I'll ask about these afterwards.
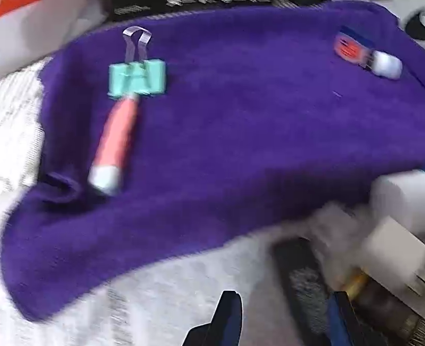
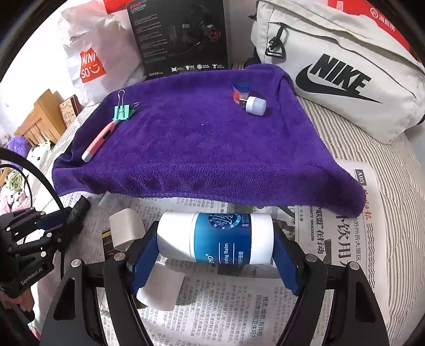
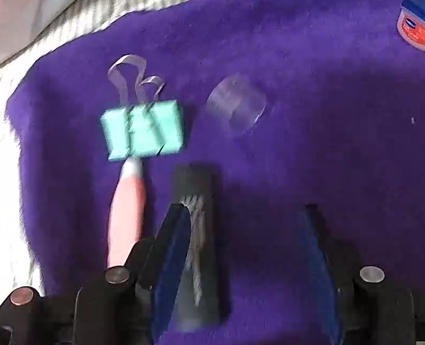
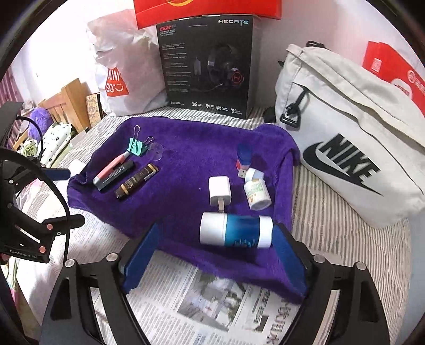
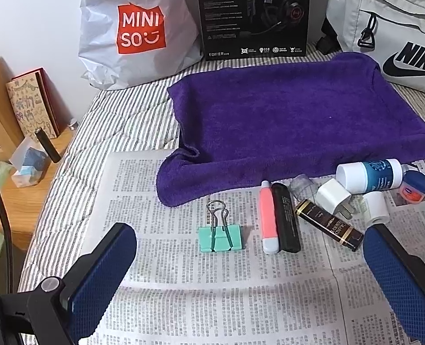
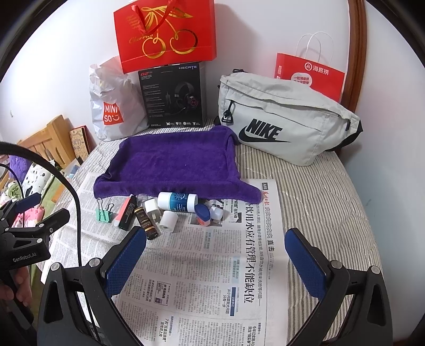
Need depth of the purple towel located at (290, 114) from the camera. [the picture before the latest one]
Looks like 38.1 cm.
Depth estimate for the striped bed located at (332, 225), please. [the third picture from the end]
Looks like 18.9 cm.
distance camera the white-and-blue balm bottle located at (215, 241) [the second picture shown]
About 9.3 cm.
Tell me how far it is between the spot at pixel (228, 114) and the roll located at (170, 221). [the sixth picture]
I get 31.9 cm.
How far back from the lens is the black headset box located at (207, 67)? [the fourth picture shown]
Approximately 27.7 cm.
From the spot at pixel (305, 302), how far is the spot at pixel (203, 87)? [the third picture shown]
The distance is about 13.4 cm.
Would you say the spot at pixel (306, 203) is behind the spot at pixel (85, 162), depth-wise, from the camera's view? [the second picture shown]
nope
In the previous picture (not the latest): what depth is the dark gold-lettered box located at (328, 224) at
I'd estimate 25.7 cm.
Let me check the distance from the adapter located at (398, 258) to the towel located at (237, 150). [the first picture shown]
About 11.5 cm, straight-line.
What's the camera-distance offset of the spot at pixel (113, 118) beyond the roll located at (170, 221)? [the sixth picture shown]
Around 17.1 cm, I think.
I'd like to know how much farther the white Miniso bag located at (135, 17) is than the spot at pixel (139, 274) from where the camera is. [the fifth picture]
Something like 12.4 cm.
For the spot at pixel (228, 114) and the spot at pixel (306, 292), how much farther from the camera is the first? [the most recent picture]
by 23.3 cm
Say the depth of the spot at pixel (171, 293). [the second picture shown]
Looks like 9.0 cm.
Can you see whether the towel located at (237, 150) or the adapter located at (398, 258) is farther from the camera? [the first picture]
The towel is farther.
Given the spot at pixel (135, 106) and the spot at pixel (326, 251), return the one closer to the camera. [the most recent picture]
The spot at pixel (326, 251), I think.
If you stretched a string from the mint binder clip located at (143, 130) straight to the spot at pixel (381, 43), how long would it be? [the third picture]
Straight line: 17.0 cm.
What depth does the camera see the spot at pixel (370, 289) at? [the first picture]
The spot at pixel (370, 289) sits about 12.8 cm away.
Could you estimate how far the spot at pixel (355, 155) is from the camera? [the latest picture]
It's 46.6 cm away.
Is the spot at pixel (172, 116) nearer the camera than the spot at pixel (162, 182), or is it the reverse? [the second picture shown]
The spot at pixel (162, 182) sits closer.
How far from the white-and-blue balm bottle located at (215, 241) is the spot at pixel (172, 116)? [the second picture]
My estimate is 18.9 cm.
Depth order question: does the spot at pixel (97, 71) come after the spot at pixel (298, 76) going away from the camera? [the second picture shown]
yep
